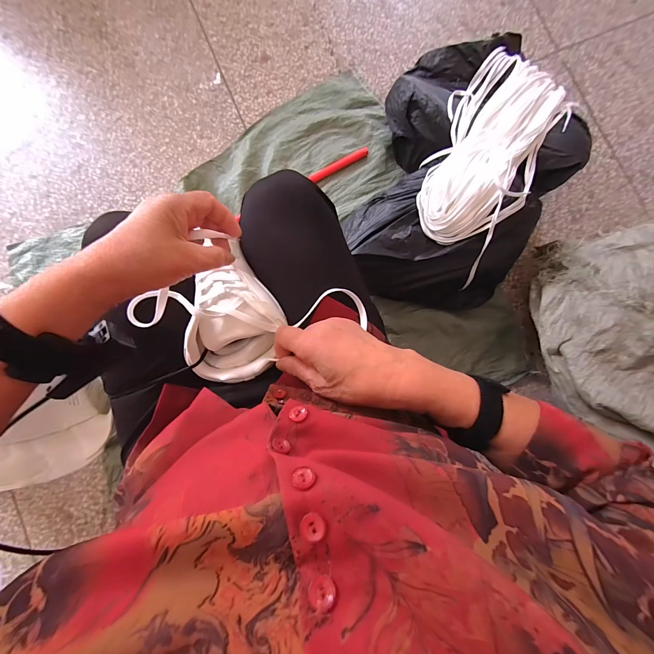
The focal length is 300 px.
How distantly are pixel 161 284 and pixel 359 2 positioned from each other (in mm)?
1191

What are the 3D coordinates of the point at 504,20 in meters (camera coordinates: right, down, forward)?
(0.542, -0.934, 0.911)

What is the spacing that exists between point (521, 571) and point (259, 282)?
0.346m

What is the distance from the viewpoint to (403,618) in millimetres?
127

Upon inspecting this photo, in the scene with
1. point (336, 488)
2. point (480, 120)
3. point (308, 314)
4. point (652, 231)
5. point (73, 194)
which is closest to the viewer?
point (336, 488)

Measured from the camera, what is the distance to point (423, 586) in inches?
5.06

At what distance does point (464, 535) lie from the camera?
157 mm

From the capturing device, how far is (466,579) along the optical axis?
0.124m

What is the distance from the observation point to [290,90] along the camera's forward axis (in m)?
0.880

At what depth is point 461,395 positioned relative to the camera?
0.825 ft

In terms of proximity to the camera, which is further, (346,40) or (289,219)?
(346,40)

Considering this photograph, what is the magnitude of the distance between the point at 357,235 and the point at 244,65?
2.223 feet

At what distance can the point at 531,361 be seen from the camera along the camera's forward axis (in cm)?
81.8

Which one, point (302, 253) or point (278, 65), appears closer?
point (302, 253)

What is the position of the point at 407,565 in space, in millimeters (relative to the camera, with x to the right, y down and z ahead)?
(36, 106, 133)

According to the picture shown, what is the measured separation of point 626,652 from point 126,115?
1.275 metres

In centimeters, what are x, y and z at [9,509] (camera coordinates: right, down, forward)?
(-84.2, 48.3, 79.3)

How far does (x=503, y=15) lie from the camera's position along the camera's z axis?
0.913 meters

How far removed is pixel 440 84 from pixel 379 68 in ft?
0.855

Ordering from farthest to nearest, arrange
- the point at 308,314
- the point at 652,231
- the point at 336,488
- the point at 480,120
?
the point at 480,120 → the point at 652,231 → the point at 308,314 → the point at 336,488

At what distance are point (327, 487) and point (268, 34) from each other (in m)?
1.220

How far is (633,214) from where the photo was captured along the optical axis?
0.867 meters

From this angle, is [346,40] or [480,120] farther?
[346,40]
